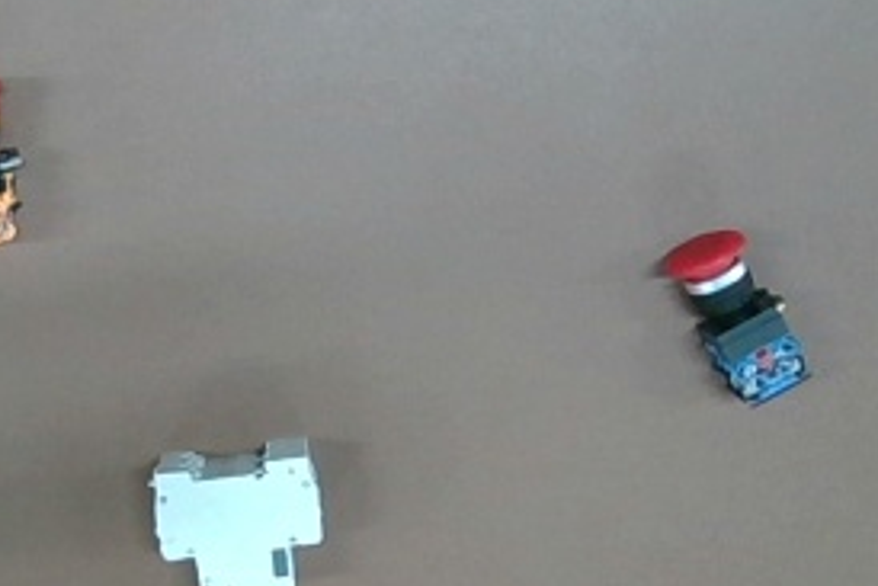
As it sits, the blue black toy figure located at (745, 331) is 3.0 centimeters tall.
